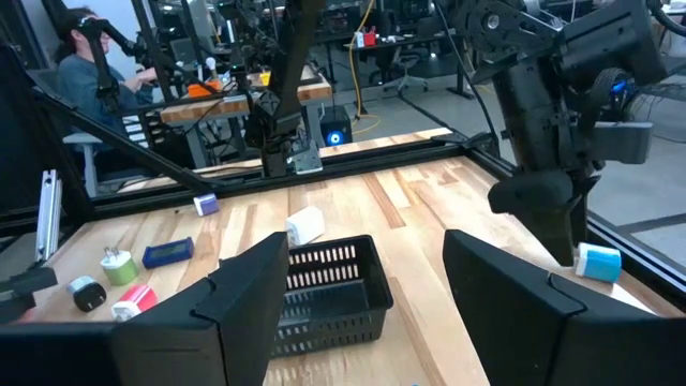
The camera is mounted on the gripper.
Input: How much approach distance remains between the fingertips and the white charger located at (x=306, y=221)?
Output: 13.1 in or so.
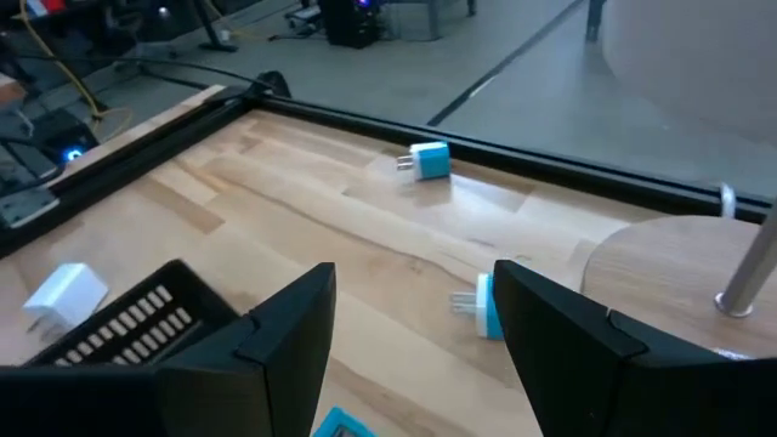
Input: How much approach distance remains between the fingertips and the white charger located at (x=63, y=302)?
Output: 6.8 in or so.
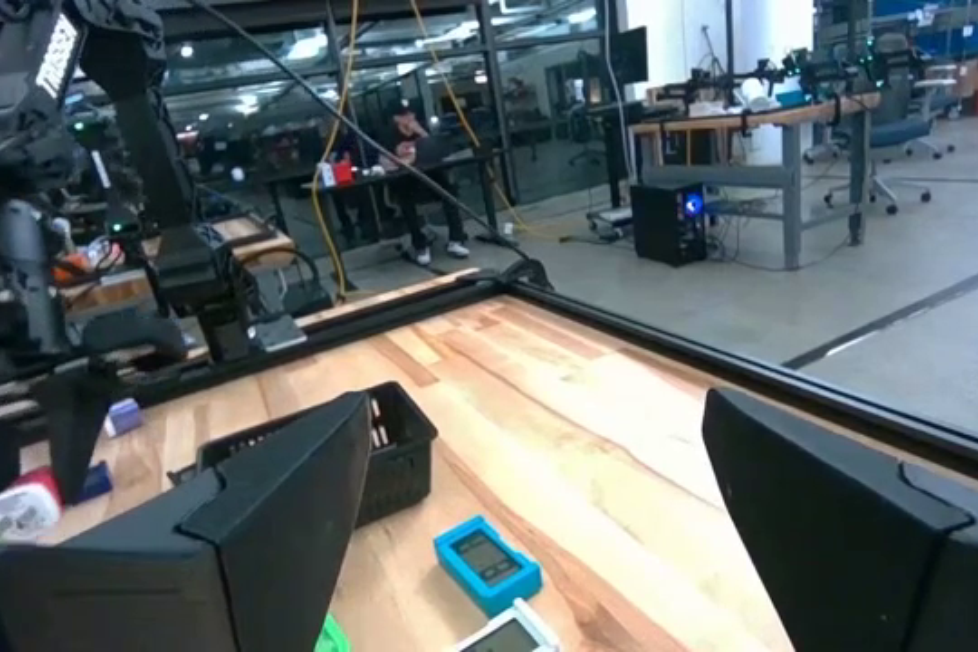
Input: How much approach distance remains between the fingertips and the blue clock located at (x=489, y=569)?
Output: 6.4 in or so.
